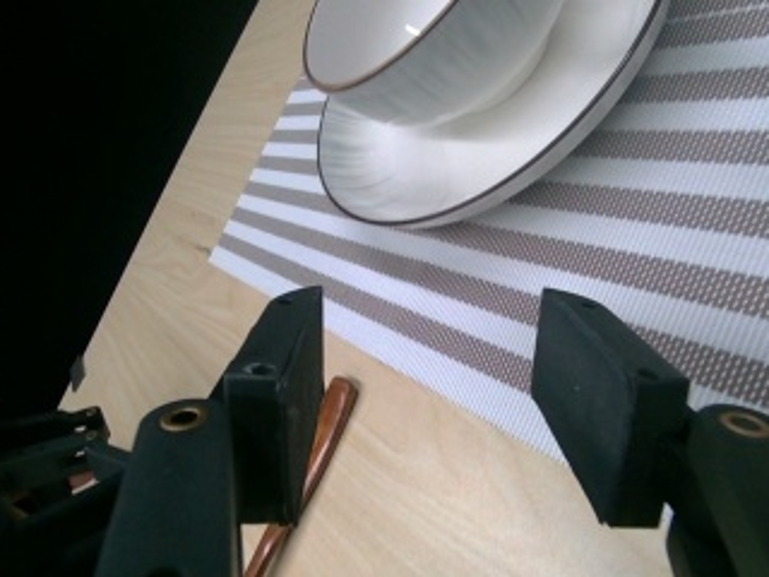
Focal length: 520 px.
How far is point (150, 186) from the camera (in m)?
1.08
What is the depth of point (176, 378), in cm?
37.7
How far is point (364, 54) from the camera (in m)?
0.24
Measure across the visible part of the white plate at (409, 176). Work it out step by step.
Physical span: about 14.7 cm
Edge pixels: (328, 189), (647, 55)
Span in the image = sqrt((647 - 328)^2 + (189 - 55)^2) = 346 px
